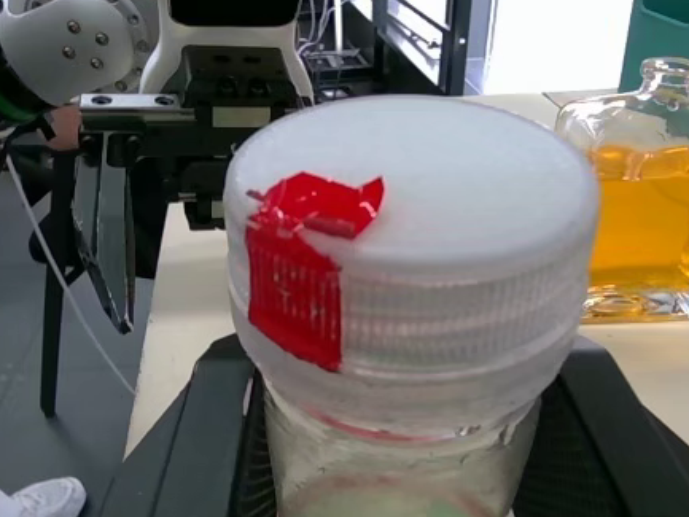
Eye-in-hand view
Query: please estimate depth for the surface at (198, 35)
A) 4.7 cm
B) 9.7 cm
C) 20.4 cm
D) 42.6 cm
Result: C) 20.4 cm
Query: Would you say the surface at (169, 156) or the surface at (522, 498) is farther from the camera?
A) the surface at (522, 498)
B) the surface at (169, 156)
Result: B) the surface at (169, 156)
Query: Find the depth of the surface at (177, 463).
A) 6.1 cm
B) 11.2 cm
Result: A) 6.1 cm
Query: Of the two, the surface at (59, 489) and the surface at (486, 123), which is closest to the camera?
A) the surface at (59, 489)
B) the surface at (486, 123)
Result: B) the surface at (486, 123)
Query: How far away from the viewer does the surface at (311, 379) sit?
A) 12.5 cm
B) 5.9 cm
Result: B) 5.9 cm
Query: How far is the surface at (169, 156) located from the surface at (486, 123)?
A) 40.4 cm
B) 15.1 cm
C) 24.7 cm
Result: B) 15.1 cm
